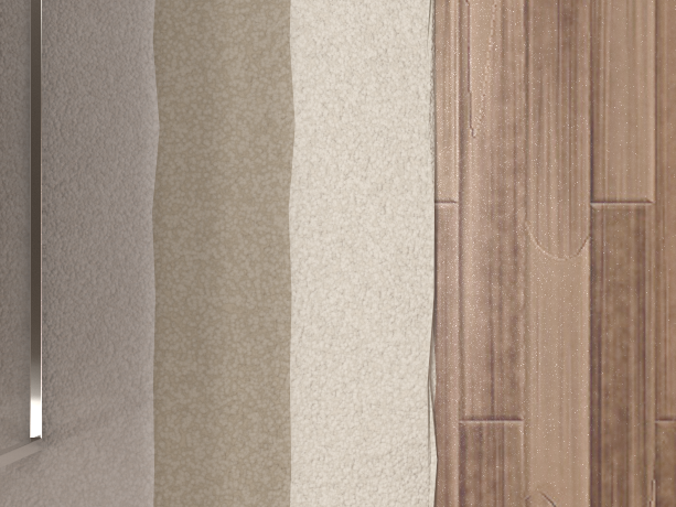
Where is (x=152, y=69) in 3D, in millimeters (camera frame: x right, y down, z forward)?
(-240, -239, 1310)

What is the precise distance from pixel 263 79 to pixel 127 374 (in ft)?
1.39

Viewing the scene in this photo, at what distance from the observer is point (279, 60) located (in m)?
1.30

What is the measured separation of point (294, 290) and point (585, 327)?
1.26ft

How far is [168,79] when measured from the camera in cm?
131

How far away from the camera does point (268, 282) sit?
1.29 meters

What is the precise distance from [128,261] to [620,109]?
675 mm

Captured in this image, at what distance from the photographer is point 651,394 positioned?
1252 mm

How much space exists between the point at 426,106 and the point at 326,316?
1.00 feet

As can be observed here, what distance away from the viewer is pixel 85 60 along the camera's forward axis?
1.32 m

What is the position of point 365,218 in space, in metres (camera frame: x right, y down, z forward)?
(0.04, -0.05, 1.28)

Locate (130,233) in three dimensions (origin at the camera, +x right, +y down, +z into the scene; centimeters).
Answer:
(-27, -3, 131)

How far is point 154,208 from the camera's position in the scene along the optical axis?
130 centimetres

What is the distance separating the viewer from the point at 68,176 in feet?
4.33

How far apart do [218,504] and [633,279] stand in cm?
62

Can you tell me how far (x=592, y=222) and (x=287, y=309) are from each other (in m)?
0.42

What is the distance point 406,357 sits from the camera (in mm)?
1268

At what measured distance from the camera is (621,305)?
1.26m
